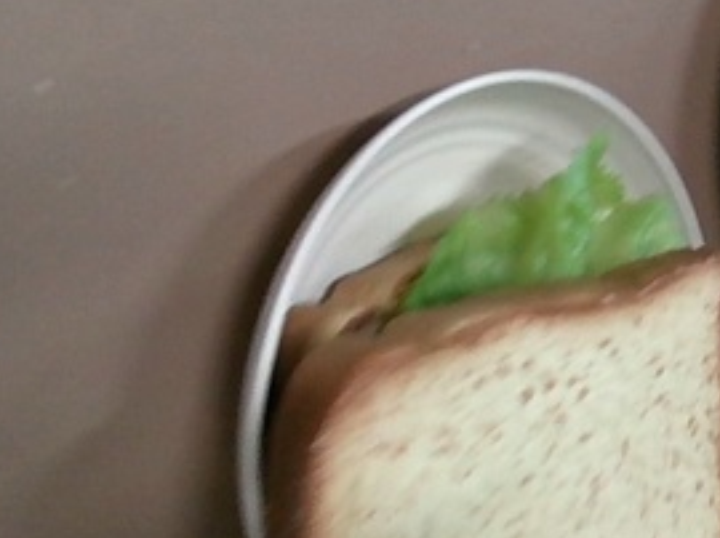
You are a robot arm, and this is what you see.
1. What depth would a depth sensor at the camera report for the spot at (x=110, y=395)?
10.1 inches
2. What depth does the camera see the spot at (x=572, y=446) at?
10.7 inches
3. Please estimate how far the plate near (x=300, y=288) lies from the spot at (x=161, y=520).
2.7 inches
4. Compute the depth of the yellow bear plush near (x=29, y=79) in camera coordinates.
I can't spot any yellow bear plush.
